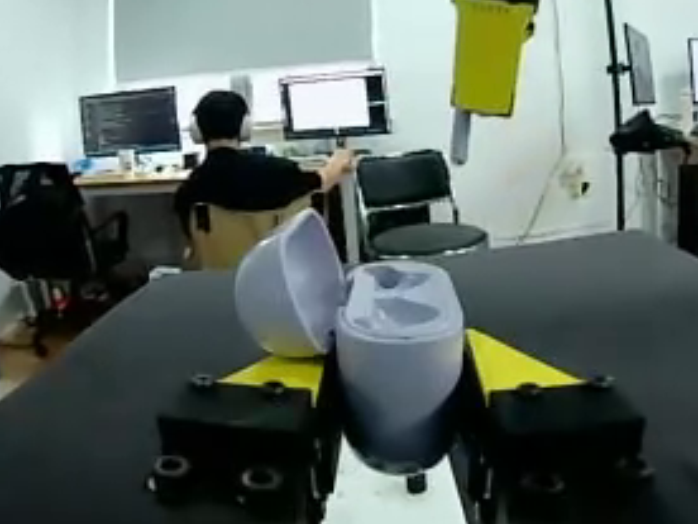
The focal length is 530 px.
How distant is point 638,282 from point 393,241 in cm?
108.1

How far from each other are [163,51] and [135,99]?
15.58 inches

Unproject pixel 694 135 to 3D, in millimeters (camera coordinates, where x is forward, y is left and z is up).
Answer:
(1914, -1494, 478)

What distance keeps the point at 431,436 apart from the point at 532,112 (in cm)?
296.9

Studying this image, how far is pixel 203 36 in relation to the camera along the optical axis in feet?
8.822

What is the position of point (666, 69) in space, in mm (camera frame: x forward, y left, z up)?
(2504, -1817, 1020)

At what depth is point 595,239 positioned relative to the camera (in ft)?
2.174

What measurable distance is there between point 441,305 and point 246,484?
56 mm

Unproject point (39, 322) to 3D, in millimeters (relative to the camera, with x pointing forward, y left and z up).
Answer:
(2294, 1503, -378)

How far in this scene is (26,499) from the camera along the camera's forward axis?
254 mm

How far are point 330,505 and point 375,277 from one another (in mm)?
183

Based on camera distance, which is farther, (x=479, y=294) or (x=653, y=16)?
(x=653, y=16)

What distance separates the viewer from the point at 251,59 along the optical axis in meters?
2.718

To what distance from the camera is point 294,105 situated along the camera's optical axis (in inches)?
104.35

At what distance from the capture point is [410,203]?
1694 millimetres

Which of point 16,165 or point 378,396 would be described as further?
point 16,165

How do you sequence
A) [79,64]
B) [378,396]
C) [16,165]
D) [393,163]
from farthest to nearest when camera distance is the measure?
[79,64] > [16,165] > [393,163] > [378,396]

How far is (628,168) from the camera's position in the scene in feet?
8.724

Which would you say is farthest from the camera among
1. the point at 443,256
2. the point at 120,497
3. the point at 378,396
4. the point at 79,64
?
the point at 79,64

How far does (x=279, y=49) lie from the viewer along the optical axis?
2701 mm

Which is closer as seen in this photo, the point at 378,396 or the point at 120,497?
the point at 378,396

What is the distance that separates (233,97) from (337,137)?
1042 millimetres

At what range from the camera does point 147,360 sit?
45.0 cm
